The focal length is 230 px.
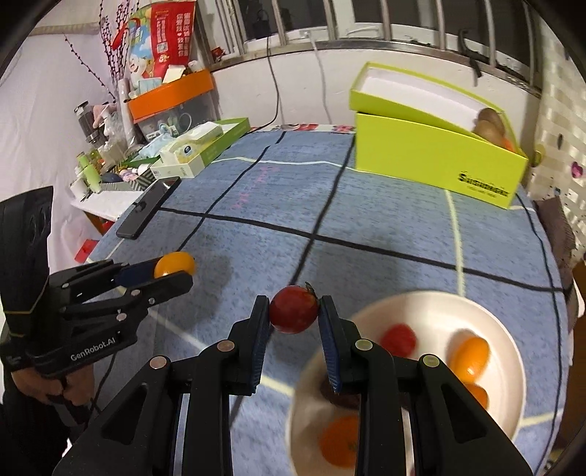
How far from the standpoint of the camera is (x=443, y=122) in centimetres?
20.6

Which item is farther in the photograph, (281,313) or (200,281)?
(200,281)

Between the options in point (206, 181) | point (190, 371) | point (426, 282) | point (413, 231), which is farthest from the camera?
point (206, 181)

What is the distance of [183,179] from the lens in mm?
408

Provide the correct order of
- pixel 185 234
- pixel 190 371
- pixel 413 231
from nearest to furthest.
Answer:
1. pixel 190 371
2. pixel 413 231
3. pixel 185 234

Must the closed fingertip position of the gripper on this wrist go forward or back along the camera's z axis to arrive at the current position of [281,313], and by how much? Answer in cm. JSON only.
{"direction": "back", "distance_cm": 2.0}

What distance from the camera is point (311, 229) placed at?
256 mm

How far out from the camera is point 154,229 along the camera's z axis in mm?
317

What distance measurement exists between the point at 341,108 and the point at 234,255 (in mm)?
510

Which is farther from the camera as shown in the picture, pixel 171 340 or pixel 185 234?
pixel 185 234

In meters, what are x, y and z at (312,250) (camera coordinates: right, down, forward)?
(0.022, 0.005, 0.237)

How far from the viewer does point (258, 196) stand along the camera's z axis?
317mm

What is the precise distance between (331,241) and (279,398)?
0.165 meters

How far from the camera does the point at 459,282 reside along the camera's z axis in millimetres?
178

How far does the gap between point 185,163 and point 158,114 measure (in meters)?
0.370

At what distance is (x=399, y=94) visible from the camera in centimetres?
28.3

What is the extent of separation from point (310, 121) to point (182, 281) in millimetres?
595

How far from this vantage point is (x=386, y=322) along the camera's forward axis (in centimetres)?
15.8

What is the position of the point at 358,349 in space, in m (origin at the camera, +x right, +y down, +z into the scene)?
(0.025, 0.038, 0.075)

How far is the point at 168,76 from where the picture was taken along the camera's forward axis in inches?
16.75

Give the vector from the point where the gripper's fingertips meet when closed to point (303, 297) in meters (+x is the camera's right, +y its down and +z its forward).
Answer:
(0.005, -0.010, -0.018)

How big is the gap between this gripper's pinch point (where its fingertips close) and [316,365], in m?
0.049

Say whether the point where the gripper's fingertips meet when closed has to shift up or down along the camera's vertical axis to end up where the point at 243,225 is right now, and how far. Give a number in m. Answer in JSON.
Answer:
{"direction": "up", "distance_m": 0.063}

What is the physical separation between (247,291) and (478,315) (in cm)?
21.6

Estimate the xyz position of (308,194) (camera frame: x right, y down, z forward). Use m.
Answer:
(0.023, -0.069, 0.299)

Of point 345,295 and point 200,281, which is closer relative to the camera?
point 345,295

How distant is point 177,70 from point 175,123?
0.560 feet
